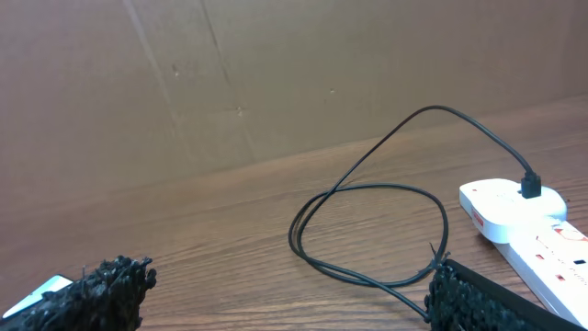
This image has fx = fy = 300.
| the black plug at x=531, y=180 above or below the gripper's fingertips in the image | above |
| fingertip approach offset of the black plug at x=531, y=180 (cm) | 16 |
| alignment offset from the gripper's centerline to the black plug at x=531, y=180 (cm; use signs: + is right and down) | 21, 5 |
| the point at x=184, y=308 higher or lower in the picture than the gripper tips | lower |
